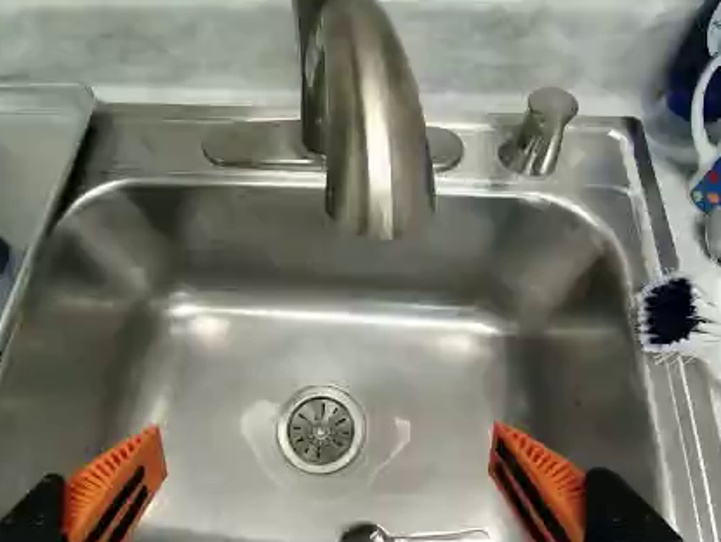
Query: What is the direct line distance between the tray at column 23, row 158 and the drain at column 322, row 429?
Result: roughly 46.1 centimeters
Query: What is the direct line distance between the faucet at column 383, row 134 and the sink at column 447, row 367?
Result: roughly 42.3 centimeters
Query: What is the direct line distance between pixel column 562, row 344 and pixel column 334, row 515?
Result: roughly 32.5 centimeters
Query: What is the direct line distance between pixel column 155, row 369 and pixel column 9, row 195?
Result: roughly 25.3 centimeters
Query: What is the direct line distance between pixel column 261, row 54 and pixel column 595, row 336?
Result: roughly 43.2 centimeters
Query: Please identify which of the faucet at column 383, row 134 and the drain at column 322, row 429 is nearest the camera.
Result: the faucet
